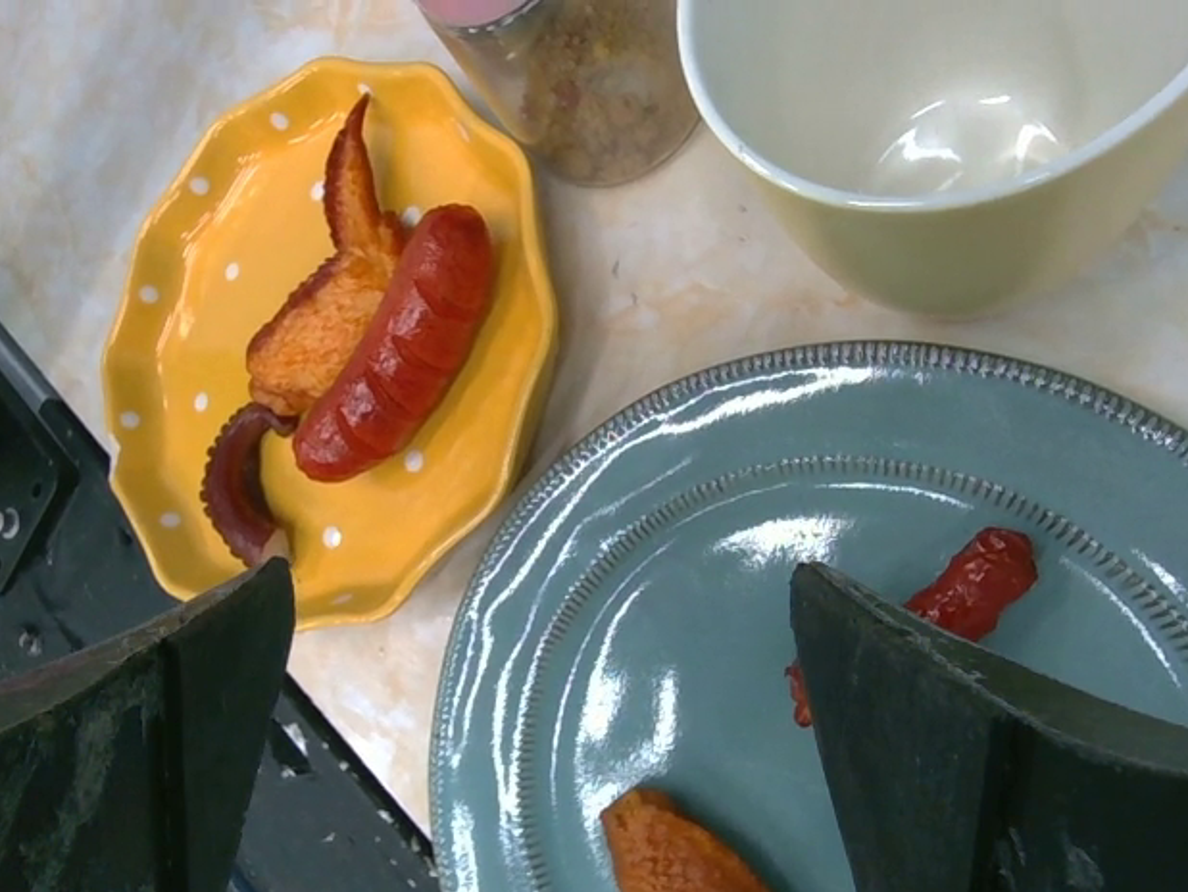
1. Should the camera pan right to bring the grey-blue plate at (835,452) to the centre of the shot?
yes
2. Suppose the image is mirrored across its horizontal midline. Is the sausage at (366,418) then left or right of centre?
left
